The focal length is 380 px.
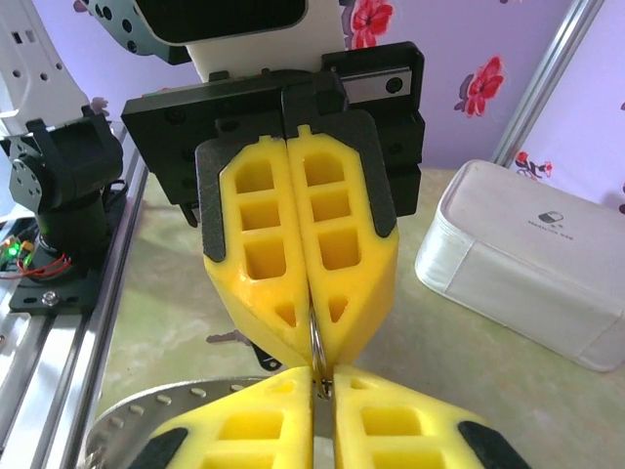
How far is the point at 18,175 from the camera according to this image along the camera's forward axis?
0.332 meters

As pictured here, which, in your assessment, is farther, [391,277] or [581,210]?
[581,210]

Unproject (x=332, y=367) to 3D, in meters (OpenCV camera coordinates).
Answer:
(0.004, 0.031, 0.089)

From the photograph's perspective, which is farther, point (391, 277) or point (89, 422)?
point (89, 422)

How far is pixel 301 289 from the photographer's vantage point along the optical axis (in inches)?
3.71

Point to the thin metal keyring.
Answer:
(316, 337)

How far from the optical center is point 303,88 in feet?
0.391

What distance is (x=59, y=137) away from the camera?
0.325 meters

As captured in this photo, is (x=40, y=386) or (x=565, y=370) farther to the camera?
(x=565, y=370)

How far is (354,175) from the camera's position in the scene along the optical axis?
10.5cm

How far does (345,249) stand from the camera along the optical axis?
10.3 centimetres

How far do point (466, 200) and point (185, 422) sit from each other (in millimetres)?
467

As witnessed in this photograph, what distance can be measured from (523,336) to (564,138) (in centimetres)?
47.4

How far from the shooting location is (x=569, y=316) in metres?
0.398

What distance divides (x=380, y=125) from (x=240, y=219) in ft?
0.229

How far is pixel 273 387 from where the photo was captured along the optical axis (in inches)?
3.11

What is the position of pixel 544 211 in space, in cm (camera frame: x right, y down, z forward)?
(29.7, -3.1, 48.8)

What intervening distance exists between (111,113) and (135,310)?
42.2 cm
